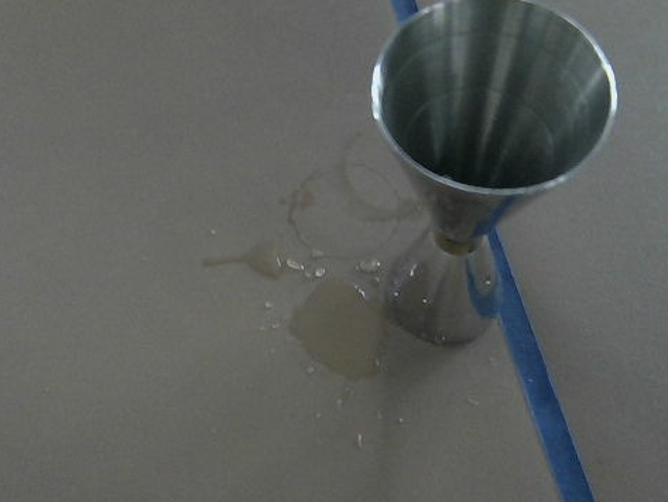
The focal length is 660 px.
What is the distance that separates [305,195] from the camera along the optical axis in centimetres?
25.5

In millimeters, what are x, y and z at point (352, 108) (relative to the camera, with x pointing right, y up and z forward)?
(8, 58, 270)

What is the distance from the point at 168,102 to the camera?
0.277 metres

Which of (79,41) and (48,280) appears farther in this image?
(79,41)

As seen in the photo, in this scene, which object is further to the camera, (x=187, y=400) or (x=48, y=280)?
(x=48, y=280)

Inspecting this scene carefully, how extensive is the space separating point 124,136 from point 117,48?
0.045 m

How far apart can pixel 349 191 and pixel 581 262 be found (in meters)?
0.091

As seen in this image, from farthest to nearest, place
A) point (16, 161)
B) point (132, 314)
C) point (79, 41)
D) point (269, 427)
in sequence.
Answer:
point (79, 41)
point (16, 161)
point (132, 314)
point (269, 427)

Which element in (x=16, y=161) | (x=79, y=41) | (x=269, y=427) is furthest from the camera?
(x=79, y=41)

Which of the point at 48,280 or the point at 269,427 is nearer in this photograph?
the point at 269,427

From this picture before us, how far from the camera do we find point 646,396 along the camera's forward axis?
0.706 ft

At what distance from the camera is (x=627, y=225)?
241 millimetres

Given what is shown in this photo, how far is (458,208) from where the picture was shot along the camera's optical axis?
136 mm

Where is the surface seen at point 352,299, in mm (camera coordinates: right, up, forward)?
(7, -17, 237)

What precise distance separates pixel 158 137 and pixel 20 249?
6.7 cm

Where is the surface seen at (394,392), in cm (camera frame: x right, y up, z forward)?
(2.1, -4.8, 22.2)

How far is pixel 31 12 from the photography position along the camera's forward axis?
11.88 inches

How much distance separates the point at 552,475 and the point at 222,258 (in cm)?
13.9

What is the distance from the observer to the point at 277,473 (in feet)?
0.703

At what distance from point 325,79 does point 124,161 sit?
0.087 m

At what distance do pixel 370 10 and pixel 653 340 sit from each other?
0.586 feet

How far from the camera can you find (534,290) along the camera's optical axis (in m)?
0.233

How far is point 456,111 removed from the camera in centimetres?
15.7
